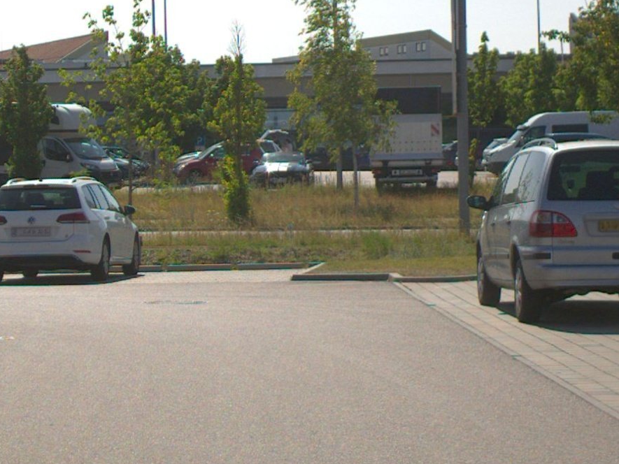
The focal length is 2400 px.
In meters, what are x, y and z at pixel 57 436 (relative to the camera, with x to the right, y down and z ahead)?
(-1.36, 1.10, 12.92)

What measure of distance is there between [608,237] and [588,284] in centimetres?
48

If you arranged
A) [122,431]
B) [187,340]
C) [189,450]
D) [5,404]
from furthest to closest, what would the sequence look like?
[187,340], [5,404], [122,431], [189,450]

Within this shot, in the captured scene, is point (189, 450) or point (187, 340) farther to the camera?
point (187, 340)

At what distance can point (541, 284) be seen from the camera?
23.3m

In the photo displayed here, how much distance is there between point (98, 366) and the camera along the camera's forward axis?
17313 mm

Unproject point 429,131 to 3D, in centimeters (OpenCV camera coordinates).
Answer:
(383, -320, 7678)

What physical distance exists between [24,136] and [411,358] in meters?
60.9

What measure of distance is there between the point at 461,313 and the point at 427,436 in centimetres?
1108

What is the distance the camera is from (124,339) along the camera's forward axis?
2000cm

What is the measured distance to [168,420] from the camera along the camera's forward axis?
1383 centimetres

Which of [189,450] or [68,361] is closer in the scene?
[189,450]

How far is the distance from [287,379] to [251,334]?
4439mm

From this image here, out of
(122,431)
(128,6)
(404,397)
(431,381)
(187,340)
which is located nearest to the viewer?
(122,431)

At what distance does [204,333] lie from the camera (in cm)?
2097

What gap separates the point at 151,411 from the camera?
1424 cm

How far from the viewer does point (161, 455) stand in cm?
1225

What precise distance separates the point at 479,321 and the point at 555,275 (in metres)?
1.08

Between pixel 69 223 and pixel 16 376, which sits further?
pixel 69 223

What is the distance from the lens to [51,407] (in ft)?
46.9

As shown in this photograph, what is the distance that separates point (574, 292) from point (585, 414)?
339 inches

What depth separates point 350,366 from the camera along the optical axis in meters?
17.8

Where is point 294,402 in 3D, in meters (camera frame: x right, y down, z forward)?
(-0.10, 1.07, 15.06)
